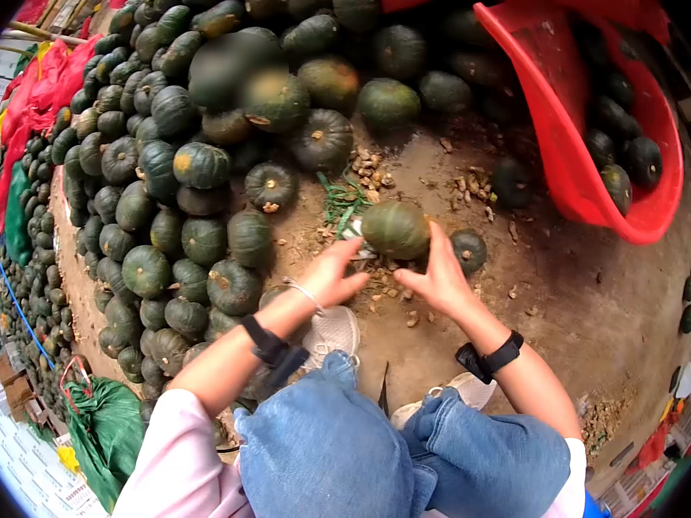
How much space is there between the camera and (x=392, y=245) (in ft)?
1.30

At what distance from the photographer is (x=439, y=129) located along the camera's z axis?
437 mm

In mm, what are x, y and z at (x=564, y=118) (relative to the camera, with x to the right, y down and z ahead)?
(260, -164, 198)

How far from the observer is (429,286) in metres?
0.34

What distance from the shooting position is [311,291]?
1.146 ft

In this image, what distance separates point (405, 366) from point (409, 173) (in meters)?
0.38

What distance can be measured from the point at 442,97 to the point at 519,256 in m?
0.33

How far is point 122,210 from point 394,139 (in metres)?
0.56

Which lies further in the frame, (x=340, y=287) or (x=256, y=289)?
(x=256, y=289)

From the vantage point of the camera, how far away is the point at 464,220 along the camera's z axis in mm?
458

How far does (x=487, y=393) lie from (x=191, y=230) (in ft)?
2.27

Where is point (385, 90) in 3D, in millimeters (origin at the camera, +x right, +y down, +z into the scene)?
(66, -273, 364)

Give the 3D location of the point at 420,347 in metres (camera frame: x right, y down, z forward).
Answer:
(0.151, 0.180, 0.502)

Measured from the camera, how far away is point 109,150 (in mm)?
385

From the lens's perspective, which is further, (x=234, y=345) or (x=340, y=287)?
(x=340, y=287)

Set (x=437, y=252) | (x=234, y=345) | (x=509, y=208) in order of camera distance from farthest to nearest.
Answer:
1. (x=509, y=208)
2. (x=437, y=252)
3. (x=234, y=345)

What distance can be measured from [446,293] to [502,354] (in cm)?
10.7

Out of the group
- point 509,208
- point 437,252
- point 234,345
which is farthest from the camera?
point 509,208

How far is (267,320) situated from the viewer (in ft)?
1.03

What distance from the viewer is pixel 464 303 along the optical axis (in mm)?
306

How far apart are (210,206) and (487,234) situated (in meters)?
0.52

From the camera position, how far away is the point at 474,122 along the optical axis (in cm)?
42.2
